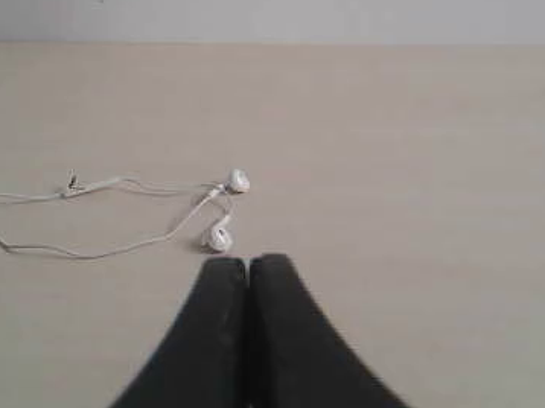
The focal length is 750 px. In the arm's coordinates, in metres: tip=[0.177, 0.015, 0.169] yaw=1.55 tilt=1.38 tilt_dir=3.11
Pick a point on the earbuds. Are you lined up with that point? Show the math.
Earbuds: pixel (221, 238)
Spot straight below the gripper: below the picture
Error right in the picture ≈ 0.002 m
Error up in the picture ≈ 0.261 m
Picture right, in the arm's axes = (cos(yaw), sin(yaw)) = (cos(1.55), sin(1.55)) = (0.021, 1.000)
Picture up, in the arm's axes = (-sin(yaw), cos(yaw)) = (-1.000, 0.021)
Move = error right × picture right + error up × picture up = 0.002 × (0.021, 1.000) + 0.261 × (-1.000, 0.021) = (-0.261, 0.007) m
New position = tip + move = (0.177, 0.015) + (-0.261, 0.007) = (-0.084, 0.022) m
Distance to move = √((-0.261)² + 0.007²) = 0.261 m
Lined up (within 0.02 m)? 0.261 ≥ 0.02, so no
